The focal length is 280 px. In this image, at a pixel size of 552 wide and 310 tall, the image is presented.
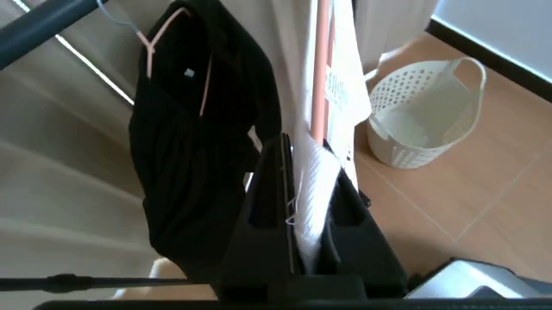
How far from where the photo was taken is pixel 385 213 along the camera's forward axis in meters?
1.226

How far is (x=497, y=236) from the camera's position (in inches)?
43.01

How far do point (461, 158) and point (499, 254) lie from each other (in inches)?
16.47

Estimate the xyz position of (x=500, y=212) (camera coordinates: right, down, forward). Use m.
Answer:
(0.924, 0.233, 1.126)

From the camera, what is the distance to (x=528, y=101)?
1301 mm

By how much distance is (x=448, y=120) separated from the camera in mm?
1196

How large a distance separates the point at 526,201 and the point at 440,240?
1.256 ft

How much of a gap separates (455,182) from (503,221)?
8.70 inches

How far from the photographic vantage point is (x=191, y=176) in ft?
1.166

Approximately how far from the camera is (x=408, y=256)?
44.60 inches

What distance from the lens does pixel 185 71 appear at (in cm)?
40.1

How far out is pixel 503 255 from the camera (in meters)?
1.060

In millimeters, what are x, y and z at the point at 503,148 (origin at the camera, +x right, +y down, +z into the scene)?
(1023, -30, 1233)

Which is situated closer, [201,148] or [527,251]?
[201,148]

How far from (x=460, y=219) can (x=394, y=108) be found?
1.818 feet

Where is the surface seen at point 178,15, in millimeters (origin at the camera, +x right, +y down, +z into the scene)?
(-126, -184, 366)

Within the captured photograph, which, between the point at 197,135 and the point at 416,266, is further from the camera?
the point at 416,266

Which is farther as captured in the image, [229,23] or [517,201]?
[517,201]

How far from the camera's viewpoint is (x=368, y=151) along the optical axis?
4.478ft

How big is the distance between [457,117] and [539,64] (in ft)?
1.637

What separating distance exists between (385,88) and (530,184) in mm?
718
